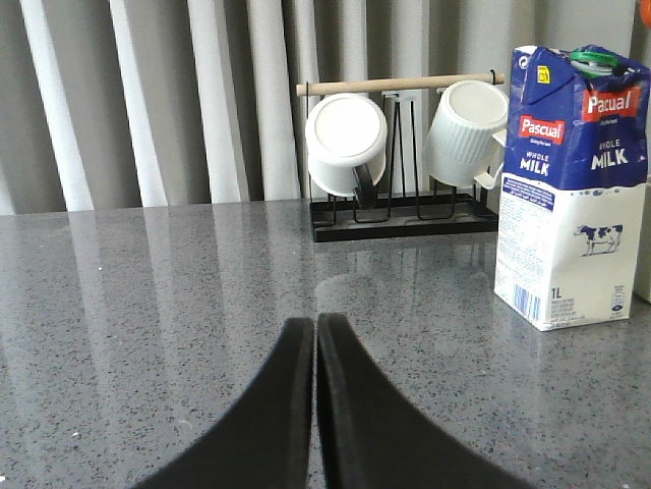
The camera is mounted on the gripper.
Operator: Work out how far the point at (127, 395) is from the point at (636, 47).
[A] 78.7 centimeters
[B] 170.1 centimeters
Robot: A
Operator: distance camera the point at (575, 202)
[A] 34.0 centimeters
[B] 65.4 centimeters
Robot: A
Operator: depth from camera for the point at (571, 30)
[A] 72.5 centimeters
[B] 114.0 centimeters
[C] 179.2 centimeters
Robot: A
